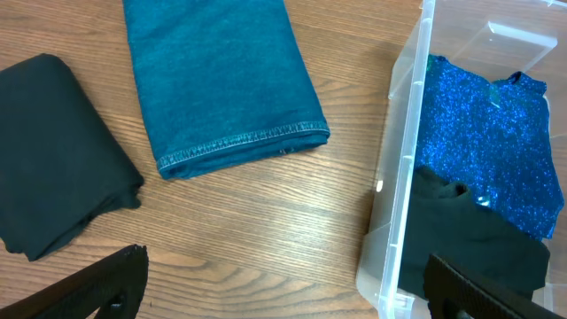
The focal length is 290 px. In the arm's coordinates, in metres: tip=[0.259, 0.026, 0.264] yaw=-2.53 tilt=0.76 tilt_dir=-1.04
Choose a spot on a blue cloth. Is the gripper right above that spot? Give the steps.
Blue cloth: at (233, 112)
Going straight down, the gripper lands at: (266, 253)
Gap right in the image: about -0.045 m
Gap up in the image: about 0.159 m
Image right, in the arm's axes = (cos(yaw), sin(yaw)) = (cos(-2.53), sin(-2.53)) = (-0.819, -0.574)
Image up, in the arm's axes = (-sin(yaw), cos(yaw)) = (0.574, -0.819)
Move = gap right * image right + gap up * image up = -0.045 * (-0.819, -0.574) + 0.159 * (0.574, -0.819) = (0.128, -0.104) m
New position = tip + move = (0.259, 0.026) + (0.128, -0.104) = (0.387, -0.078) m
Length of the move = sqrt(0.128^2 + (-0.104)^2) = 0.165 m
Lined up (within 0.02 m)? 0.165 >= 0.02, so no
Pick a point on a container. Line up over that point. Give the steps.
Container: at (499, 38)
Going straight down, the gripper lands at: (266, 253)
Gap right in the image: about 0.287 m
Gap up in the image: about 0.261 m
Image right, in the arm's axes = (cos(yaw), sin(yaw)) = (cos(-2.53), sin(-2.53)) = (-0.819, -0.574)
Image up, in the arm's axes = (-sin(yaw), cos(yaw)) = (0.574, -0.819)
Move = gap right * image right + gap up * image up = 0.287 * (-0.819, -0.574) + 0.261 * (0.574, -0.819) = (-0.085, -0.378) m
New position = tip + move = (0.259, 0.026) + (-0.085, -0.378) = (0.174, -0.352) m
Length of the move = sqrt((-0.085)^2 + (-0.378)^2) = 0.387 m
Already lined up (within 0.02 m)? 0.387 >= 0.02, so no
